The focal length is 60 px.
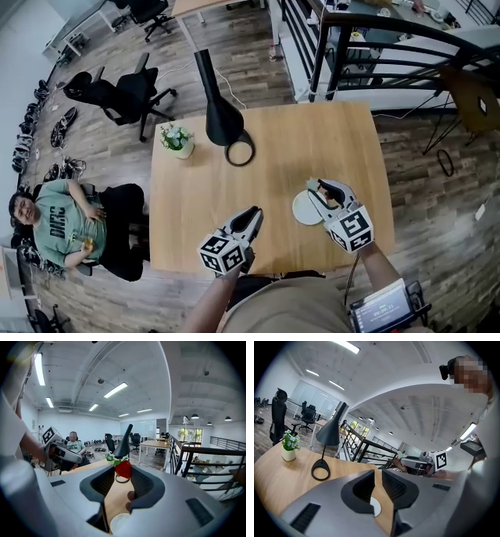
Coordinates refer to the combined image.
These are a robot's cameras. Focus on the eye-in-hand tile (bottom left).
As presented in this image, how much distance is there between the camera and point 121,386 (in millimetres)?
1655

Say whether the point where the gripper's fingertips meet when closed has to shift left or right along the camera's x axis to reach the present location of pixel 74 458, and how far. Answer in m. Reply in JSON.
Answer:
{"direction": "left", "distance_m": 0.145}

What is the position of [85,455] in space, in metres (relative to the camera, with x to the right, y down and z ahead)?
(-0.896, 0.412, 1.193)

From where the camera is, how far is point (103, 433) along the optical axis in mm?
5812

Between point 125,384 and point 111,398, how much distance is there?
264.0 centimetres

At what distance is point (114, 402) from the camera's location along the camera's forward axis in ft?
14.35

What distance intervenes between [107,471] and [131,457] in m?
2.73

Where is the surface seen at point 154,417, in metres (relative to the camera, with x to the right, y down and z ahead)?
(2.772, -1.837, 4.636)

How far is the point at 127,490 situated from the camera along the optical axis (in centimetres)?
36.2

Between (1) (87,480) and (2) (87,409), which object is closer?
(1) (87,480)

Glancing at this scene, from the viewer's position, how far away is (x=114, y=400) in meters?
4.03

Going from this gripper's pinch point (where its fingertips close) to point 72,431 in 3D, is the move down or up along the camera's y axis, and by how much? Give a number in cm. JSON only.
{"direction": "up", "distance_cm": 22.0}

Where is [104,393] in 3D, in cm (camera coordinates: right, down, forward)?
(-117.9, -281.4, 300.6)

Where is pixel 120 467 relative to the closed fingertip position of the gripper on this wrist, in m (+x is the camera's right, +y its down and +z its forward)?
(0.002, 0.000, -0.009)

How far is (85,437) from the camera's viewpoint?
460.9 cm

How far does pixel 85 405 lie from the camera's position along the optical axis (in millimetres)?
3801

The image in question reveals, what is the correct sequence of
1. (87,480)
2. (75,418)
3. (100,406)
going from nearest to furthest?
(87,480) < (75,418) < (100,406)

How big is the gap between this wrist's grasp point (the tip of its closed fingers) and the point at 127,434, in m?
0.42

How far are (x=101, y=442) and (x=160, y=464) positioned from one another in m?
5.26

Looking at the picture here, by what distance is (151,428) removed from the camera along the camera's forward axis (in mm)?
4961

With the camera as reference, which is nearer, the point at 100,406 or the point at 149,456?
the point at 149,456

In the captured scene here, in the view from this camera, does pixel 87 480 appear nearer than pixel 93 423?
Yes

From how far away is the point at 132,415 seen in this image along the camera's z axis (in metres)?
5.94

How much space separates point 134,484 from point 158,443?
7.084 ft

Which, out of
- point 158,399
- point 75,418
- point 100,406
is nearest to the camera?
point 158,399

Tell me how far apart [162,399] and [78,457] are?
5299mm

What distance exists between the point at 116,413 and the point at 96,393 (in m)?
3.64
